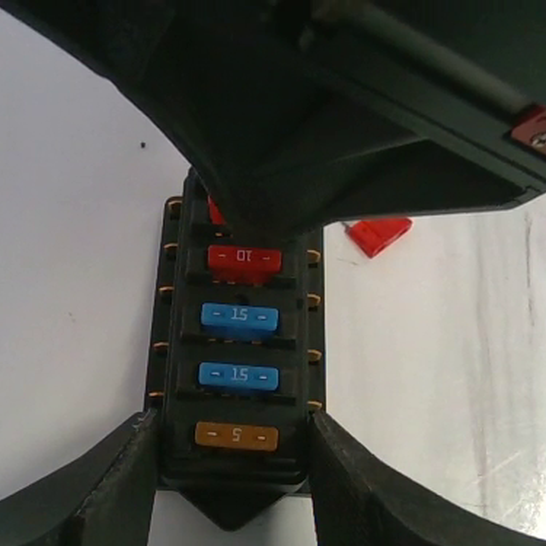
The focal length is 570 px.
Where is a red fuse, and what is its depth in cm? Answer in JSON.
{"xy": [240, 265], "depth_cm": 15.0}
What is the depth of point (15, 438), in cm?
16.5
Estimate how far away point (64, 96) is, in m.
0.208
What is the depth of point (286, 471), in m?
0.141
